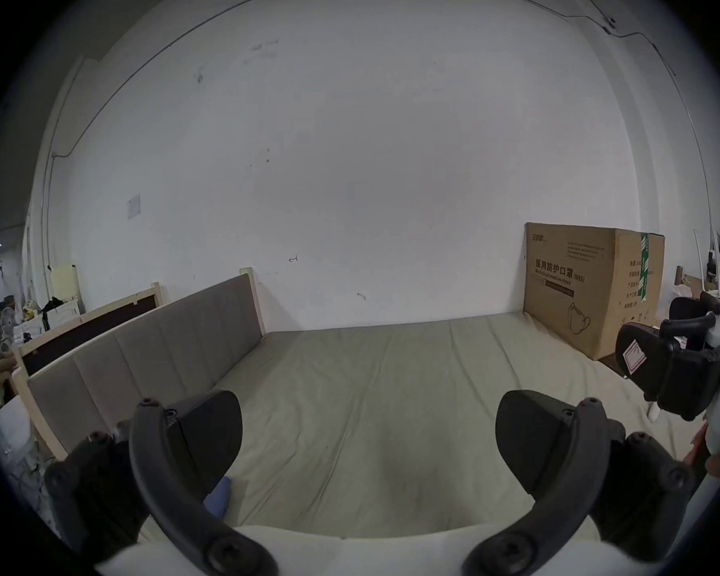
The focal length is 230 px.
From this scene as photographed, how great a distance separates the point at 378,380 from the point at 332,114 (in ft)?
4.033

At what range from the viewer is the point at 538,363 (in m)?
0.630

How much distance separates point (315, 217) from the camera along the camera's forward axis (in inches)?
42.87

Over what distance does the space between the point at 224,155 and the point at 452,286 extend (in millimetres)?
1465

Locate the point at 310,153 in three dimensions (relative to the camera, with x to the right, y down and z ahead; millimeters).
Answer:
(-255, -672, 1006)

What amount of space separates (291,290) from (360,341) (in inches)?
18.12

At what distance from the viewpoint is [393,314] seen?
1.180 metres

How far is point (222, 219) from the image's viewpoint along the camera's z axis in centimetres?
111.6

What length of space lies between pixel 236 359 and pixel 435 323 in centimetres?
98.1

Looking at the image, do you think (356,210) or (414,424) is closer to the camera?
(414,424)

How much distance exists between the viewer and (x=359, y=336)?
42.81 inches

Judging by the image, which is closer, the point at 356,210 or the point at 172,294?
the point at 356,210

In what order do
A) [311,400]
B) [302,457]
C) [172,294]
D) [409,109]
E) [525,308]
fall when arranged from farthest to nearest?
[172,294], [525,308], [409,109], [311,400], [302,457]

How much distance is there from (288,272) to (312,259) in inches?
6.07

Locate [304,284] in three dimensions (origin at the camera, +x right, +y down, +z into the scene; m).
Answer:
(-0.294, -0.017, 1.181)

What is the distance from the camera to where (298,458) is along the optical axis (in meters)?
0.439

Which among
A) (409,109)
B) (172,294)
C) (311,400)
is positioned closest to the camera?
(311,400)

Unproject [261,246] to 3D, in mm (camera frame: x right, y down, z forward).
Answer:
(-529, -220, 1144)

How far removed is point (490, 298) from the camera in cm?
111.5

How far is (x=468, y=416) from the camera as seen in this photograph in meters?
0.503

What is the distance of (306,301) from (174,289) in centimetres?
100.4

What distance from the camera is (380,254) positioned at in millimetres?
1110

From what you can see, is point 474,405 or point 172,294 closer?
point 474,405
